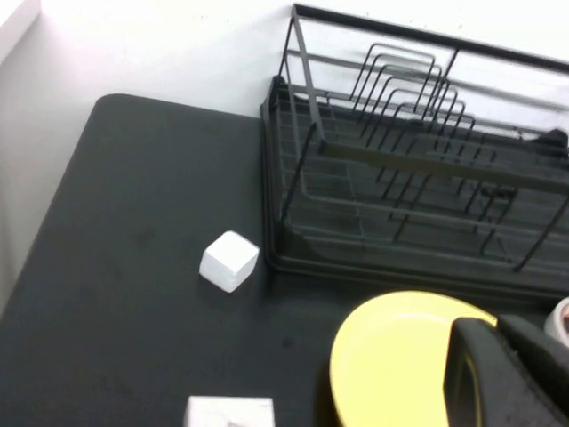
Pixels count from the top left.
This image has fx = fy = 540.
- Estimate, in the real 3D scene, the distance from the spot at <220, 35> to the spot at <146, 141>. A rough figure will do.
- It comes to 0.16 m.
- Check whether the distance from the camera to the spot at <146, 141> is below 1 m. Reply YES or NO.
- YES
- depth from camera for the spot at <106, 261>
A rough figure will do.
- The camera is 0.44 m from the spot at <106, 261>.
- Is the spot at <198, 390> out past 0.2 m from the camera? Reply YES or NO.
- YES
